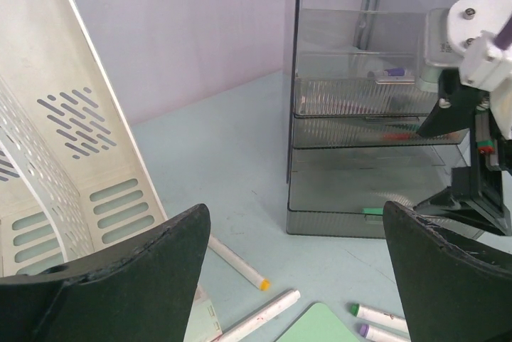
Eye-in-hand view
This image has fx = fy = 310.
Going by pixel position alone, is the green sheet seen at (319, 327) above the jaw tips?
No.
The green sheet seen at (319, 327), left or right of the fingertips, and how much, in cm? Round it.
2cm right.
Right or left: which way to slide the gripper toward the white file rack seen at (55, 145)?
Left.
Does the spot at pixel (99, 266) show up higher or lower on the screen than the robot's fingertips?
Lower.
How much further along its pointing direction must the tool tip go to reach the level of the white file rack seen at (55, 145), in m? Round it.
0.15m.
